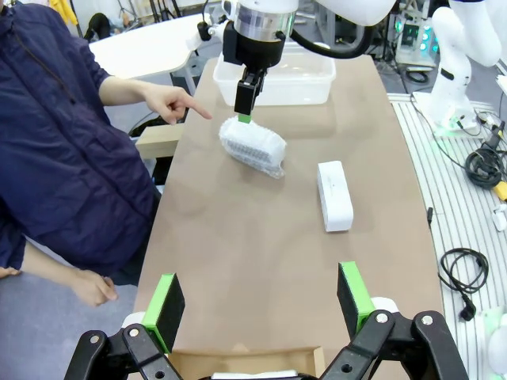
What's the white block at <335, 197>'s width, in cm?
In reality, the white block at <335, 197> is 5.4 cm wide.
